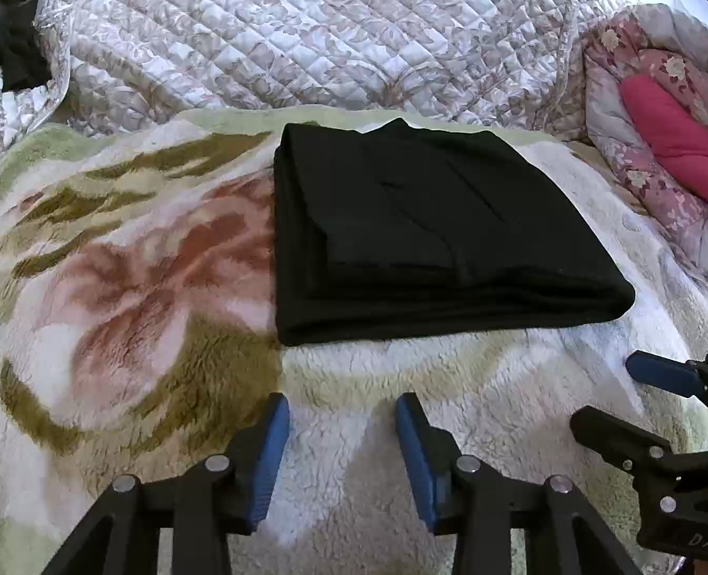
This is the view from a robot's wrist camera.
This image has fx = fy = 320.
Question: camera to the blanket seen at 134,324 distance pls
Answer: ~5.6 in

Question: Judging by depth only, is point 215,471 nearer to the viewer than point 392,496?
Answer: yes

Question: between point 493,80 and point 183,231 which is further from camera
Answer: point 493,80

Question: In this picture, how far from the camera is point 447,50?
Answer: ~13.5 in

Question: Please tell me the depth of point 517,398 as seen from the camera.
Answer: ~4.8 in

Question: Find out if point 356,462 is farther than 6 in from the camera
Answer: no

